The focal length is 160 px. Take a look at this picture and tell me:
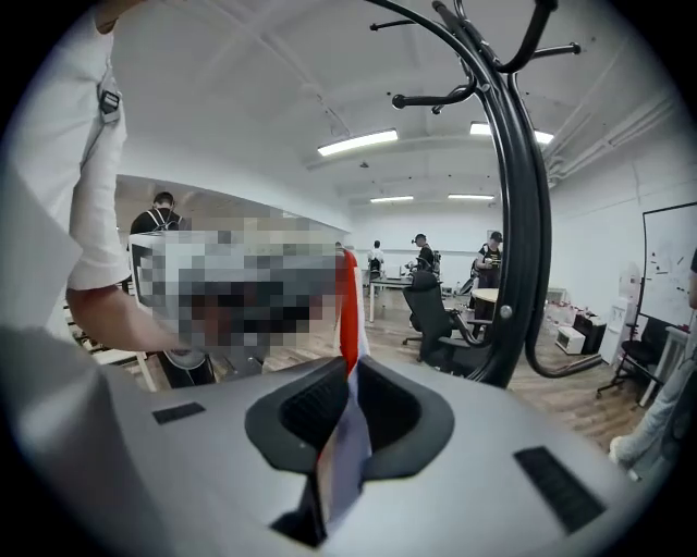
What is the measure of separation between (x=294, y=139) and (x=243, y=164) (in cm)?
114.6

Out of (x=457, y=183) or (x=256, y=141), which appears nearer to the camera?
(x=256, y=141)

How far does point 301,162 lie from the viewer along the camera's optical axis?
3357 mm

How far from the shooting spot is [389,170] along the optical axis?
12.172 ft

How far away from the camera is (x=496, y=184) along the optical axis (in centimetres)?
337.5

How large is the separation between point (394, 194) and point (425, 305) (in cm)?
465.7

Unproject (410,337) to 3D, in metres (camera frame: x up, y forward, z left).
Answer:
(-0.825, 2.116, -0.755)

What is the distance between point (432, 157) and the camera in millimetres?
3007

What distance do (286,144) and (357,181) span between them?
2.183 metres

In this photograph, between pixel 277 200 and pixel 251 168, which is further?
pixel 277 200

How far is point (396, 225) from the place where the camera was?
5.387 meters

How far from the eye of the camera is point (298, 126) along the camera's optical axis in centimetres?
227.7

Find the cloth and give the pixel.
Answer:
(346, 317)

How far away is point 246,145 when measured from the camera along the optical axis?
2.103m

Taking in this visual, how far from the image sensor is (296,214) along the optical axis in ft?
11.410

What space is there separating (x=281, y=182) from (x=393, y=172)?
273.5 centimetres

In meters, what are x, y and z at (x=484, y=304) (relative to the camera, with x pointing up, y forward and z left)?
(-0.421, 2.182, -2.016)

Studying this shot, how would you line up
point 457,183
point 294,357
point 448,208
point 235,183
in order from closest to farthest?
point 294,357 → point 235,183 → point 457,183 → point 448,208
